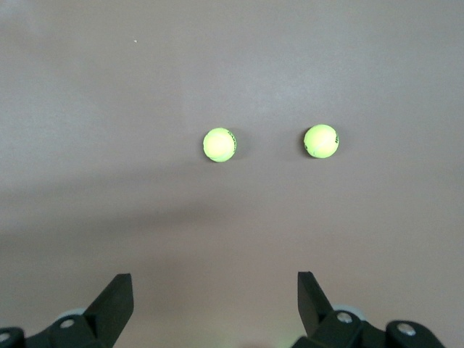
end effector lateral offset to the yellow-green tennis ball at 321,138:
right 19 centimeters
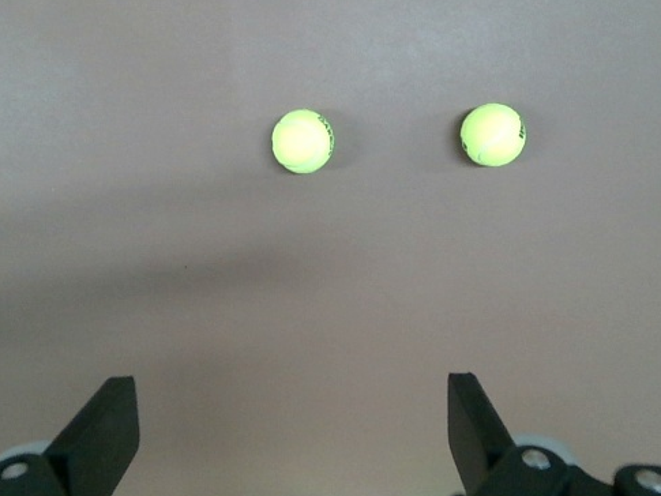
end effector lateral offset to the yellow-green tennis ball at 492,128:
right 19 centimeters
